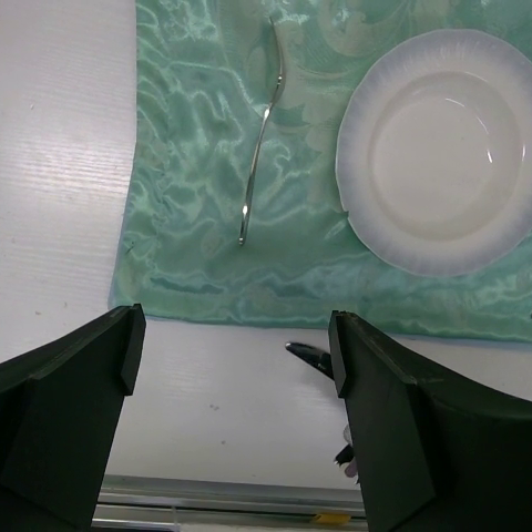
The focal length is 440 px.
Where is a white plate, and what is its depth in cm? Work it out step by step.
Position in the image: (449, 137)
Edge pixels: (448, 30), (448, 275)
Apparent size = 275 - 30 = 245 px
True size ≈ 20.7 cm
Distance from the camera = focal length × true size / apparent size = 440 × 20.7 / 245 = 37.2 cm
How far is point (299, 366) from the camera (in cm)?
43.4
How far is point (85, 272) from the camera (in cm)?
39.4
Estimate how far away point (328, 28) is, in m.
0.375
